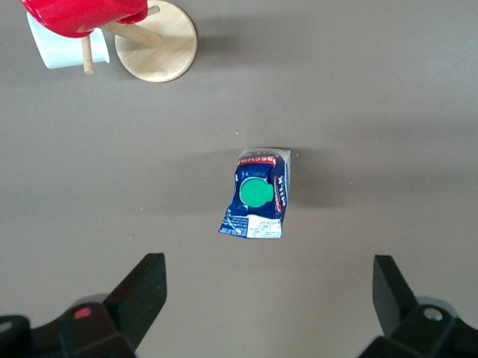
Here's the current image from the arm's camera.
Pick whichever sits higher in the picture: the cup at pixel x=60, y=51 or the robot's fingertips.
In the picture, the cup at pixel x=60, y=51 appears higher than the robot's fingertips.
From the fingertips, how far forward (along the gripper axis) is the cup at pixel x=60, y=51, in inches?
9.2 in ahead.
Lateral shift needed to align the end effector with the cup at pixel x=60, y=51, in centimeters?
My estimate is 24.3 cm left.
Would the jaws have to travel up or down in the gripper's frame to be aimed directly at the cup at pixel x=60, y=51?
Go up.
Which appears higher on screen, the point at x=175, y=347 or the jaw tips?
In the photo, the jaw tips appear higher than the point at x=175, y=347.
